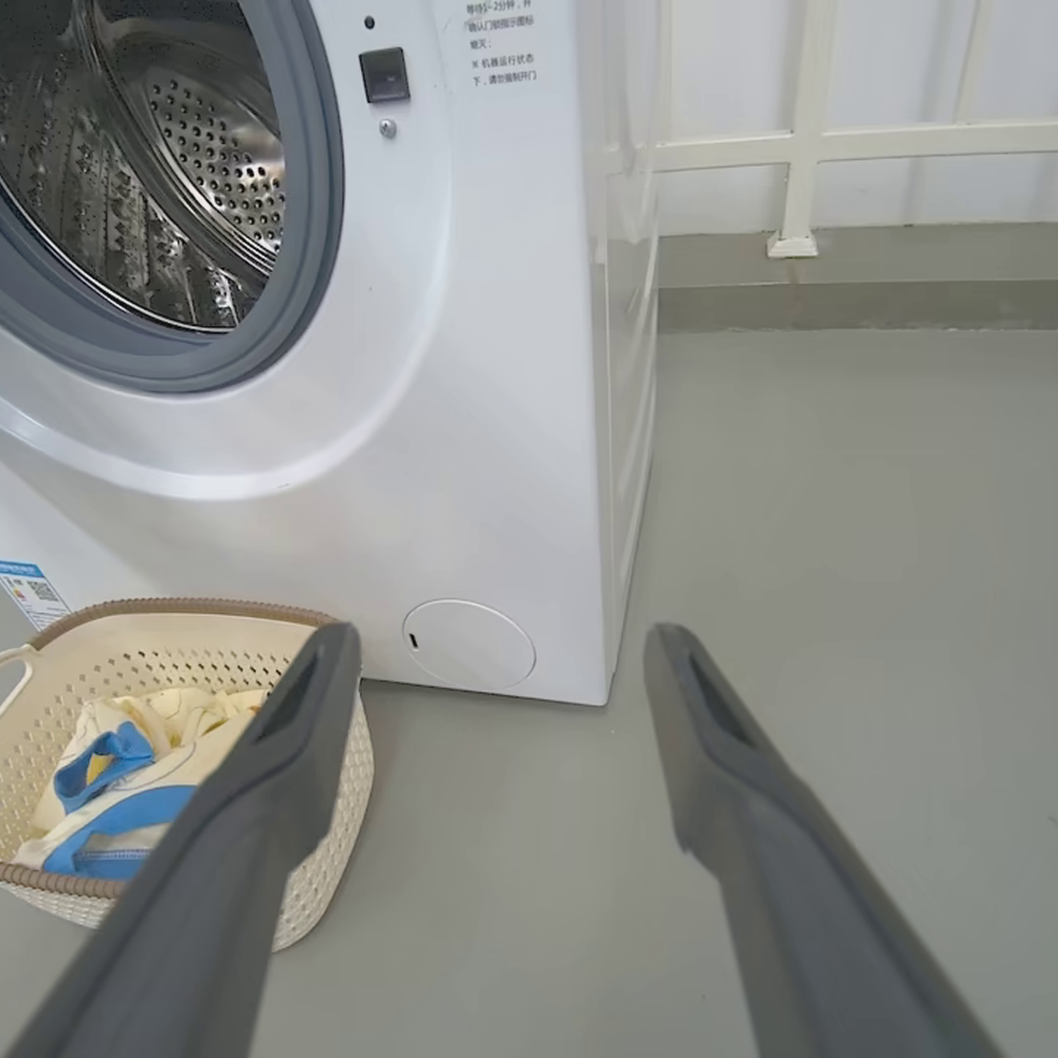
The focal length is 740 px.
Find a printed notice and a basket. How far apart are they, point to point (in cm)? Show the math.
Printed notice: at (488, 38), depth ≈ 29.9 cm
Basket: at (143, 644), depth ≈ 58.2 cm
Gap in the image plane ≈ 40.0 cm
Depth gap = 58.2 - 29.9 = 28.3 cm
Total distance = sqrt(gap in the image plane^2 + depth gap^2) = sqrt(40.0^2 + 28.3^2) = 49.0 cm
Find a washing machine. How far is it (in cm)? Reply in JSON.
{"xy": [306, 274], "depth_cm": 40.6}
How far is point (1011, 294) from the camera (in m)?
0.964
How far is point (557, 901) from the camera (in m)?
0.468
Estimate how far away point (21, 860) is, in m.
0.421
